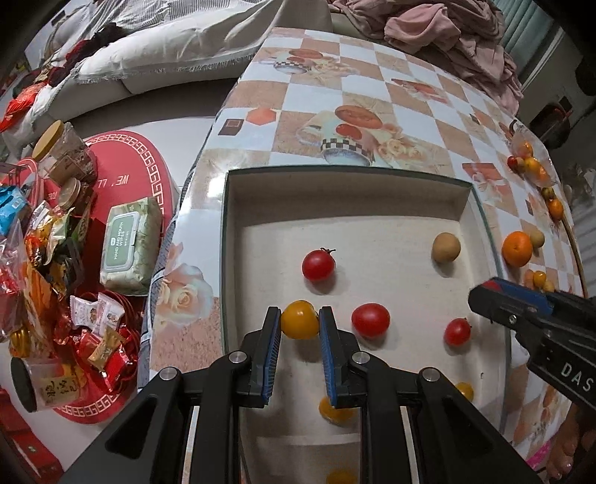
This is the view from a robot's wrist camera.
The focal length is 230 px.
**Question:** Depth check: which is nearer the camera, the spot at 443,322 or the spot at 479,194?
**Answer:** spot at 443,322

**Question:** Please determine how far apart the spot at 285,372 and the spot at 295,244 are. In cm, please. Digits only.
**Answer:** 8.8

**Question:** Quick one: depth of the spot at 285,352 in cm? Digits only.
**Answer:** 13.8

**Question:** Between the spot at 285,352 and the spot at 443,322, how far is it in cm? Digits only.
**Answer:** 12.5

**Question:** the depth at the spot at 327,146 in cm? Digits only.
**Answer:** 19.5

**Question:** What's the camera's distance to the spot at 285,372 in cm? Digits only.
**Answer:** 13.3

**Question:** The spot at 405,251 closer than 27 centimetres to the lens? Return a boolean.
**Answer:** true

